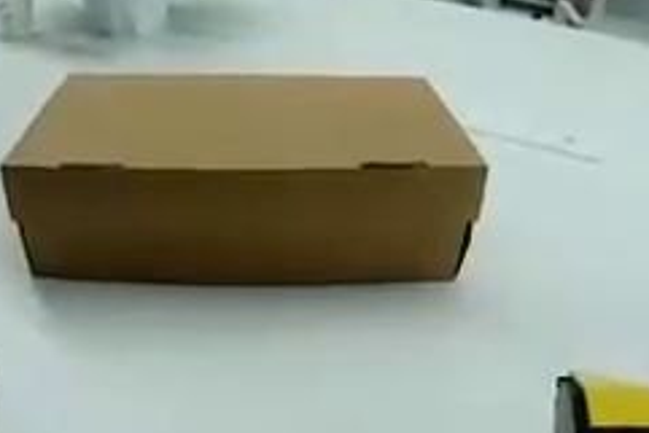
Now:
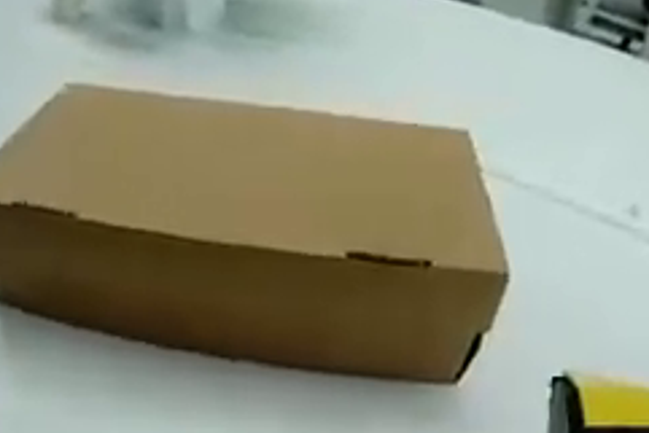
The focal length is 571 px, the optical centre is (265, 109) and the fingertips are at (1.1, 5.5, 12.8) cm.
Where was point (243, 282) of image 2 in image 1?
[270, 205]
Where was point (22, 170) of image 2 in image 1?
[57, 140]
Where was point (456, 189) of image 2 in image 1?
[428, 115]
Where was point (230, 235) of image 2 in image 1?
[256, 165]
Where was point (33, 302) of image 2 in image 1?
[66, 268]
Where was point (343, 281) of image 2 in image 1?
[354, 193]
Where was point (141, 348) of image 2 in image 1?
[172, 289]
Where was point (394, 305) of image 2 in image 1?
[397, 209]
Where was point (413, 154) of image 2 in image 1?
[386, 96]
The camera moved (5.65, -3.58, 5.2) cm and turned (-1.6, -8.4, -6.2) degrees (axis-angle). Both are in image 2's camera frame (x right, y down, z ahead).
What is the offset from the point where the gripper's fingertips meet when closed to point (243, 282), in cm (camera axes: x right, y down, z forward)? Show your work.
Match in image 1: (270, 205)
Lens distortion: small
Corrected for the turn = (270, 205) rotated by (1.6, 8.4, 6.2) degrees = (344, 194)
Parallax in x = 344 − 243 = 101 px
Pixels from centre = 344 − 265 = 79 px
Depth = (focal length × move right − pixels from centre × move ahead) / parallax = (571 × 5.65 − 79 × 5.2) / 101 = (3226.15 − 410.8) / 101 = 2815.35 / 101 = 27.9 cm
Right of the camera ≈ -1.1 cm
Down from the camera ≈ 8.7 cm
Offset = (right, down, depth) − fingertips = (-1.1, 8.7, 27.9) − (1.1, 5.5, 12.8) = (-2.2, 3.2, 15.1) cm
If I closed now, would that point be between the fingertips? no
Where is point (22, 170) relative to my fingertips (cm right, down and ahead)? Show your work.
Match in image 1: (57, 140)
Lens distortion: significant, but it mostly cancels in the depth
Corrected for the turn = (57, 140) rotated by (1.6, 8.4, 6.2) degrees = (146, 106)
Parallax in x = 146 − 22 = 124 px
Pixels from centre = 146 − 265 = -119 px
Depth = (focal length × move right − pixels from centre × move ahead) / parallax = (571 × 5.65 − (-119) × 5.2) / 124 = (3226.15 − (-618.8)) / 124 = 3844.95 / 124 = 31.0 cm
Right of the camera ≈ -14.1 cm
Down from the camera ≈ 3.6 cm
Offset = (right, down, depth) − fingertips = (-14.1, 3.6, 31.0) − (1.1, 5.5, 12.8) = (-15.2, -1.9, 18.2) cm
If I closed now, would that point be between the fingertips? no
